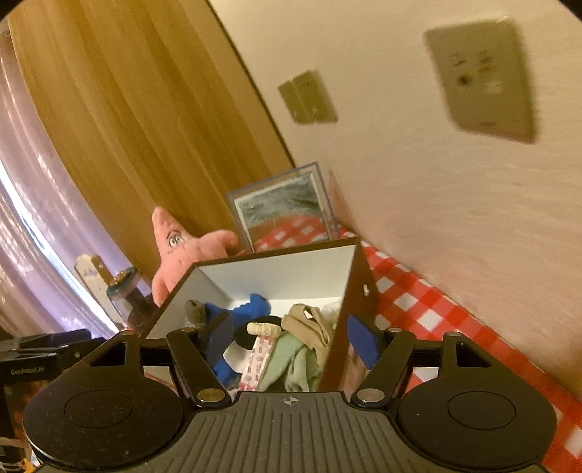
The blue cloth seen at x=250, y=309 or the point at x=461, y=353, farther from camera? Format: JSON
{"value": "blue cloth seen at x=250, y=309"}
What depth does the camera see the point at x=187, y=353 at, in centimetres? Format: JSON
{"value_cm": 7.7}
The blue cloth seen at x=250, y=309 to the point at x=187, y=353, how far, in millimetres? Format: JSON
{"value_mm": 411}
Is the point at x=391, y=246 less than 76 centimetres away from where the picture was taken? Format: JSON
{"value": true}
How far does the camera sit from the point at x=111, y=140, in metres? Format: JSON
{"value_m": 0.500}
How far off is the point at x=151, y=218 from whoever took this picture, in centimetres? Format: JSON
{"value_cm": 61.0}
